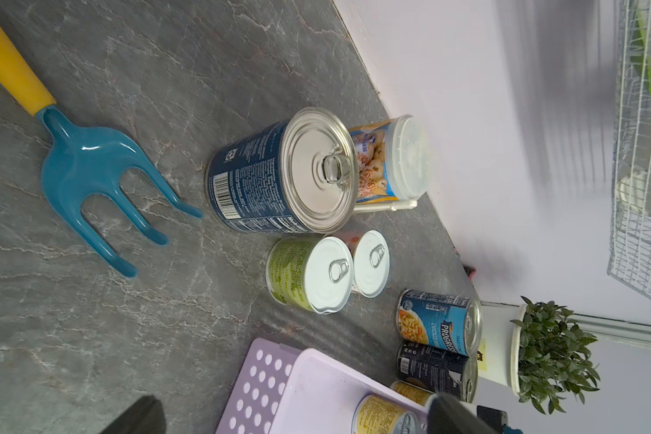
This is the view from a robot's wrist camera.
how far up or down should you move the gripper, in its own frame, to line up on the blue garden fork at (93,153), in centimetres? A rough figure will do. Count up as positive. -> 5
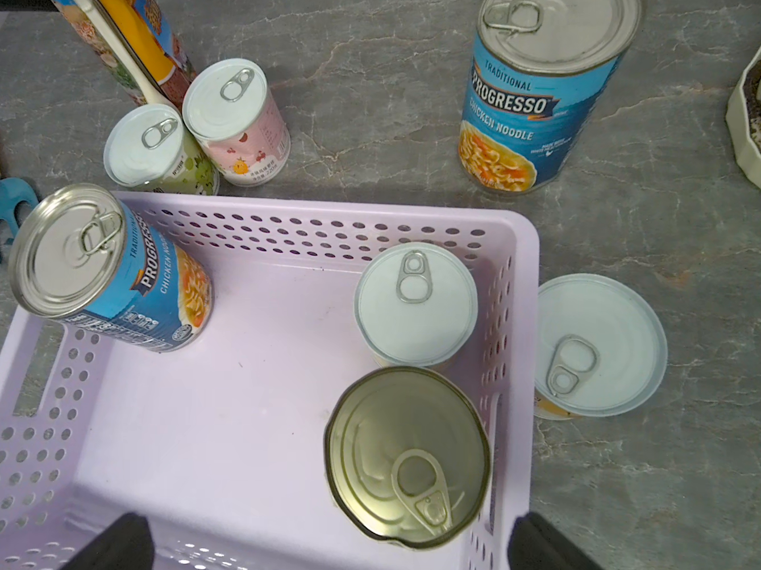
how far up or down should you move the gripper, in its own frame, to line up on the white-topped can at (234,120), in centimetres? A rough figure will do. Positive means up. -> 9
